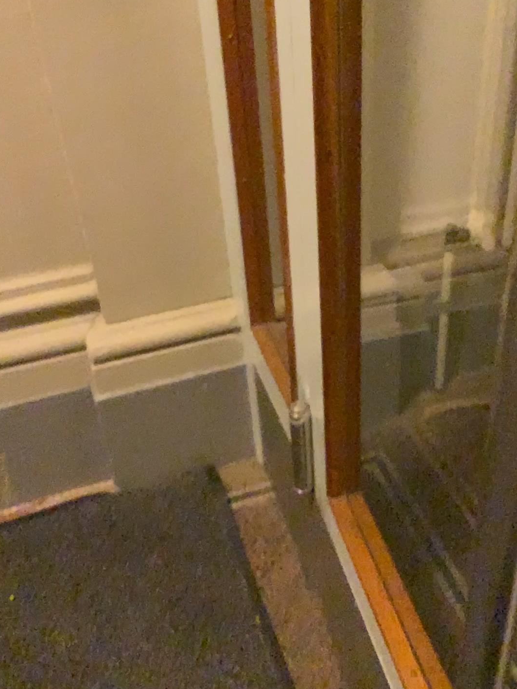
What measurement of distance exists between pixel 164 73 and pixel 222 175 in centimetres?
20

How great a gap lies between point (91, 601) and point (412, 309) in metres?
0.96

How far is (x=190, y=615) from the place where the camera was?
1551 millimetres

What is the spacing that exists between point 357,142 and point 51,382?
3.28 feet

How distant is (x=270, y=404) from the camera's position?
143cm

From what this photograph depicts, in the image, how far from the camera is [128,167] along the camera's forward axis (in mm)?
1431

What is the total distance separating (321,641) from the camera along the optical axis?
1.48 metres

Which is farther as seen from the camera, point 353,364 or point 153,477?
point 153,477

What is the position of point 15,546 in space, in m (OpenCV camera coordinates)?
(-0.52, 0.43, 1.71)

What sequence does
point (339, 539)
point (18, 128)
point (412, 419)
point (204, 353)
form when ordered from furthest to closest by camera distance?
point (412, 419)
point (204, 353)
point (18, 128)
point (339, 539)

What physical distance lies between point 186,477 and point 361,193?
0.76m

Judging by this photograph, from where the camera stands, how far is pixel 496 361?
1601 millimetres

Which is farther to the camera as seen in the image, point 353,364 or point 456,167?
point 456,167

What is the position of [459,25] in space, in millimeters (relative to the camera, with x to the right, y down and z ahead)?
(415, -657, 1571)

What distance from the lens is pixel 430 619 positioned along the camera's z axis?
1566 mm

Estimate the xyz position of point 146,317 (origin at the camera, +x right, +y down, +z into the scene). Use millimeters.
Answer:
(-230, -57, 1619)

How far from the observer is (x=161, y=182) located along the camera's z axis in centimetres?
147

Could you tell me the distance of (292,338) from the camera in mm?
1212

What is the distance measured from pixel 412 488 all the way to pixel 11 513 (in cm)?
90

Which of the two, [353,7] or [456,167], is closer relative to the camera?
[353,7]

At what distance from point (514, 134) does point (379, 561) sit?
3.22ft

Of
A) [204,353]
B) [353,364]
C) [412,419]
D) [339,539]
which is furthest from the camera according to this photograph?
[412,419]

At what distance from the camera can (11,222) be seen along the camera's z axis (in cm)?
151
